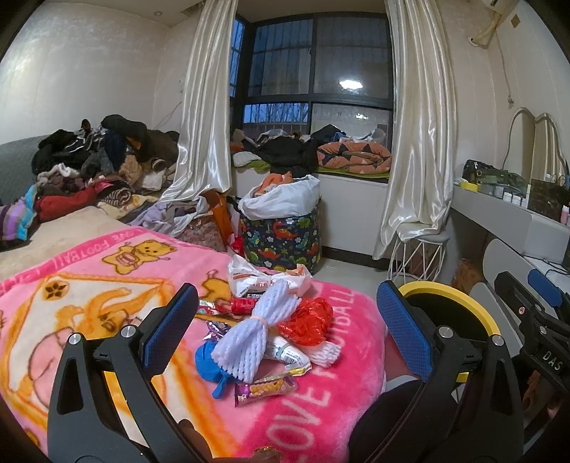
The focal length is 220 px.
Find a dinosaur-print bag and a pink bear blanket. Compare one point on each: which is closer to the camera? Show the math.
Dinosaur-print bag: at (274, 243), depth ≈ 128.9 cm
Pink bear blanket: at (107, 282), depth ≈ 36.8 cm
Comparison: 36.8 < 128.9
Closer: pink bear blanket
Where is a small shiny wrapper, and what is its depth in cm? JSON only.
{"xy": [280, 385], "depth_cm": 20.7}
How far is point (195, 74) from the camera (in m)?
1.488
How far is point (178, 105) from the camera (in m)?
1.800
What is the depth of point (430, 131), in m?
0.969
